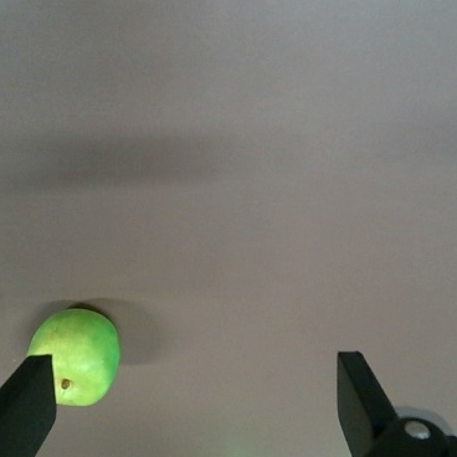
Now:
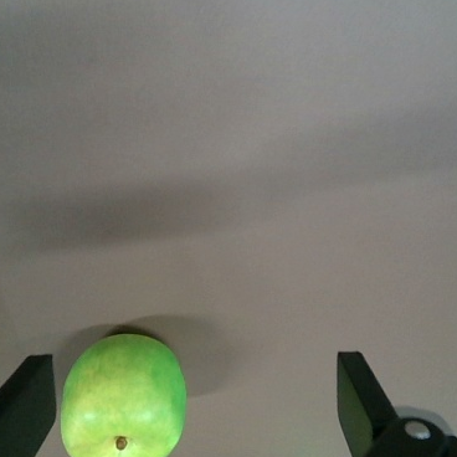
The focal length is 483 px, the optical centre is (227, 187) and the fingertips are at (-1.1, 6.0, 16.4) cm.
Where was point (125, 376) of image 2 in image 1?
[73, 336]
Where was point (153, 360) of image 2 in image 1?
[96, 329]
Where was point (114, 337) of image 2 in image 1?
[72, 309]
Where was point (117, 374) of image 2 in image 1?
[67, 334]
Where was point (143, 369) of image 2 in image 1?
[87, 333]
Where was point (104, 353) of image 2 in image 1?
[62, 319]
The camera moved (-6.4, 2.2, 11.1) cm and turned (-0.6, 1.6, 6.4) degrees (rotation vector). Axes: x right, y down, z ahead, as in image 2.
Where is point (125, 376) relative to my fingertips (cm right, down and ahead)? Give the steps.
Same point in image 1: (73, 336)
Lens distortion: small
Corrected for the turn = (73, 336) rotated by (0.6, -1.6, -6.4) degrees = (76, 349)
Shift in x = 76 − 125 = -49 px
Pixels from centre = 76 − 227 = -151 px
Depth = (focal length × move right − pixels from centre × move ahead) ÷ shift = (483 × (-6.4) − (-151) × 11.1) ÷ (-49) = (-3091.2 − (-1676.1)) ÷ (-49) = -1415.1 ÷ (-49) = 28.9 cm
Right of the camera = (x − centre x) × depth ÷ focal length = (125 − 227) × 28.9 ÷ 483 = -6.1 cm
Down from the camera = (y − centre y) × depth ÷ focal length = (376 − 187) × 28.9 ÷ 483 = 11.3 cm
Offset = (right, down, depth) − fingertips = (-6.1, 11.3, 28.9) − (-1.1, 6.0, 16.4) = (-5.0, 5.3, 12.5) cm
Between the fingers? no
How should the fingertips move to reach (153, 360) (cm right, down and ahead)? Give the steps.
Same point in image 1: (96, 329)
Lens distortion: small
Corrected for the turn = (96, 329) rotated by (0.6, -1.6, -6.4) degrees = (98, 339)
Shift in x = 98 − 153 = -55 px
Pixels from centre = 98 − 227 = -129 px
Depth = (focal length × move right − pixels from centre × move ahead) ÷ shift = (483 × (-6.4) − (-129) × 11.1) ÷ (-55) = (-3091.2 − (-1431.9)) ÷ (-55) = -1659.3 ÷ (-55) = 30.2 cm
Right of the camera = (x − centre x) × depth ÷ focal length = (153 − 227) × 30.2 ÷ 483 = -4.6 cm
Down from the camera = (y − centre y) × depth ÷ focal length = (360 − 187) × 30.2 ÷ 483 = 10.8 cm
Offset = (right, down, depth) − fingertips = (-4.6, 10.8, 30.2) − (-1.1, 6.0, 16.4) = (-3.5, 4.8, 13.8) cm
Between the fingers? no
